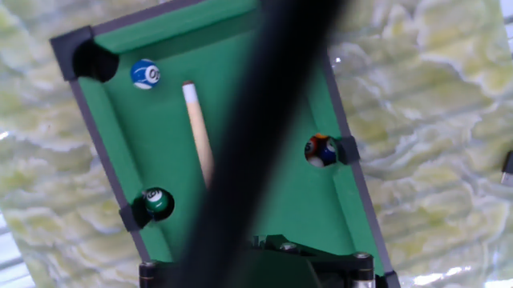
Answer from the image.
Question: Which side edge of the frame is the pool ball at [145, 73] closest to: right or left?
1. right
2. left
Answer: 2. left

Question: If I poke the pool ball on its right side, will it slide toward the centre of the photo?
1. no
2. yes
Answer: 1. no

